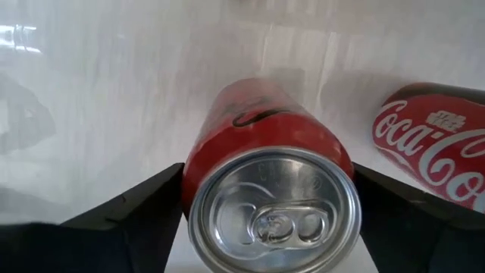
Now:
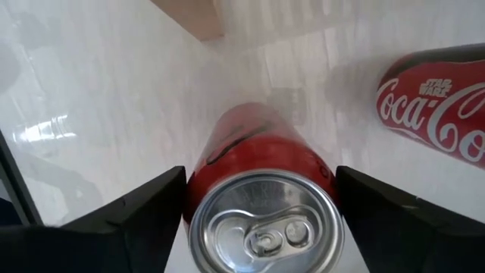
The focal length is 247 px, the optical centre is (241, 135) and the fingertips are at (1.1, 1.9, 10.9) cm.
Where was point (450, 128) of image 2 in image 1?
[447, 163]
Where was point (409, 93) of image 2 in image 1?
[415, 119]
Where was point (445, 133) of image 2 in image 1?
[439, 167]
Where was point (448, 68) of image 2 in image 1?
[464, 105]
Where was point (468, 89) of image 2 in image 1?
[481, 131]
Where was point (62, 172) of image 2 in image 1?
[13, 86]
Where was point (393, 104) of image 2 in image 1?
[393, 125]
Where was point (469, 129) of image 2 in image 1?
[468, 169]
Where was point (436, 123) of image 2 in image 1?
[433, 155]
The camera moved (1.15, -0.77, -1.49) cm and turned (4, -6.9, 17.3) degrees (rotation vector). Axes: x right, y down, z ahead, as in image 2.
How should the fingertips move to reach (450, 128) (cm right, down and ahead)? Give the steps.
Match in image 1: (447, 163)
Lens distortion: small
Without the rotation = (447, 163) rotated by (-4, 6.9, -17.3) degrees = (505, 109)
Disparity in x = 505 - 450 = 55 px
Pixels from centre = 505 - 241 = 264 px
Depth = (focal length · move right - pixels from centre · move ahead) / disparity = (247 · 1.15 - 264 · (-1.49)) / 55 = (284.05 - (-393.36)) / 55 = 677.41 / 55 = 12.3 cm
Right of the camera ≈ 10.6 cm
Down from the camera ≈ -0.4 cm
From the fingertips = (right, down, depth) - fingertips = (10.6, -0.4, 12.3) - (1.1, 1.9, 10.9) = (9.5, -2.3, 1.4) cm
Is that point where the fingertips would close? no
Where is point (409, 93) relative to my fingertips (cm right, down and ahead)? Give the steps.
Match in image 1: (415, 119)
Lens distortion: small
Without the rotation = (415, 119) rotated by (-4, 6.9, -17.3) degrees = (450, 75)
Disparity in x = 450 - 409 = 41 px
Pixels from centre = 450 - 241 = 209 px
Depth = (focal length · move right - pixels from centre · move ahead) / disparity = (247 · 1.15 - 209 · (-1.49)) / 41 = (284.05 - (-311.41)) / 41 = 595.46 / 41 = 14.5 cm
Right of the camera = (x - centre x) · depth / focal length = (409 - 241) · 14.5 / 247 = 9.9 cm
Down from the camera = (y - centre y) · depth / focal length = (93 - 135) · 14.5 / 247 = -2.5 cm
From the fingertips = (right, down, depth) - fingertips = (9.9, -2.5, 14.5) - (1.1, 1.9, 10.9) = (8.8, -4.4, 3.6) cm
Is that point where the fingertips would close? no
